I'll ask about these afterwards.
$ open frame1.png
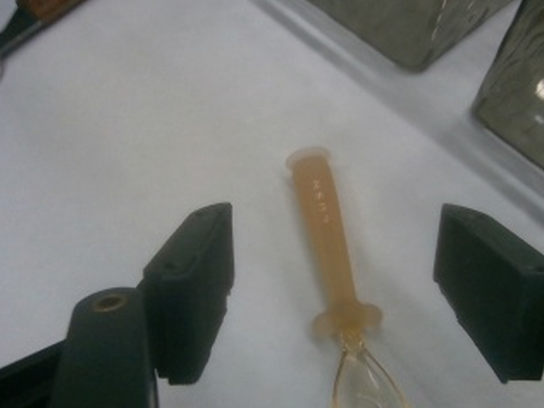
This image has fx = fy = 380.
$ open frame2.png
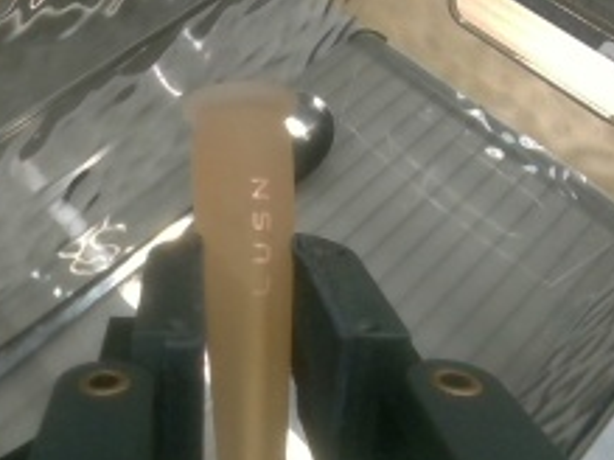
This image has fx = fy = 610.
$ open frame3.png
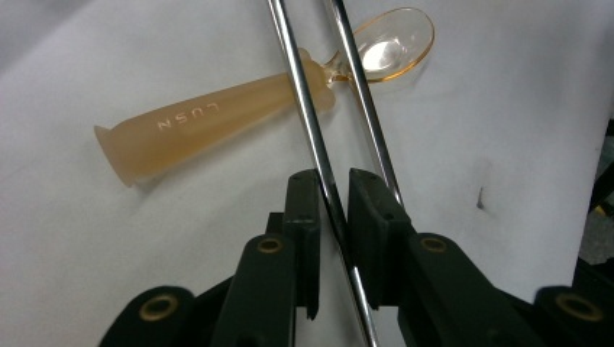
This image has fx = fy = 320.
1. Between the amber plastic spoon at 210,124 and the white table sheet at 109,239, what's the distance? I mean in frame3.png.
4.9cm
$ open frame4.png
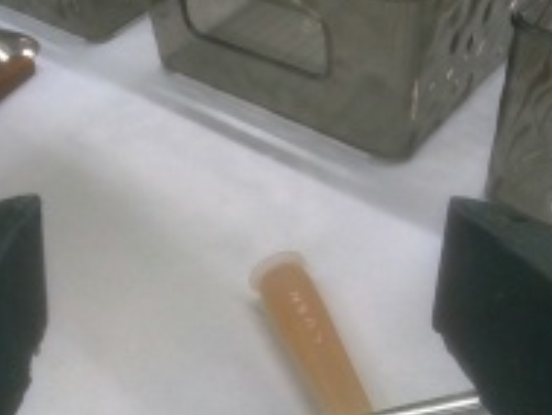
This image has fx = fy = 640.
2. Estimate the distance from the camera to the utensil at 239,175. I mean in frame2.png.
8.3cm
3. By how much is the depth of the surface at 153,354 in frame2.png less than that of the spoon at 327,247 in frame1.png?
8.7cm
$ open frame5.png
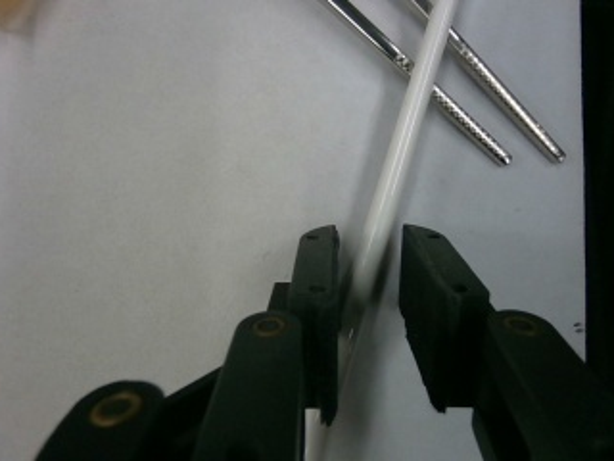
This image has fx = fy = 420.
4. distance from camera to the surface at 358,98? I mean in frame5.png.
11.4cm
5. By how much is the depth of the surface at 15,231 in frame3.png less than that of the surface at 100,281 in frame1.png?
7.8cm
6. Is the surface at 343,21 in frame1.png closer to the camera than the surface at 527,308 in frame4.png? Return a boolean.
false
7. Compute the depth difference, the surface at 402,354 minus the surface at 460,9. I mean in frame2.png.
-18.9cm
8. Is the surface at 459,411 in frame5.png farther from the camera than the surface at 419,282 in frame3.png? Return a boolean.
true
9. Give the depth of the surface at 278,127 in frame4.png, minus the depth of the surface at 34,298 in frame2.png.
9.4cm
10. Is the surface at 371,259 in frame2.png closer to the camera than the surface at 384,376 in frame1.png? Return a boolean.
false
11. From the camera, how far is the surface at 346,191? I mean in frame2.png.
25.2cm
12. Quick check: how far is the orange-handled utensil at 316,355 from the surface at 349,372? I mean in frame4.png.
1.1cm
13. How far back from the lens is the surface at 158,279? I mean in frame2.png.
8.2cm
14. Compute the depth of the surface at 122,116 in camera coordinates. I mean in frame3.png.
11.3cm
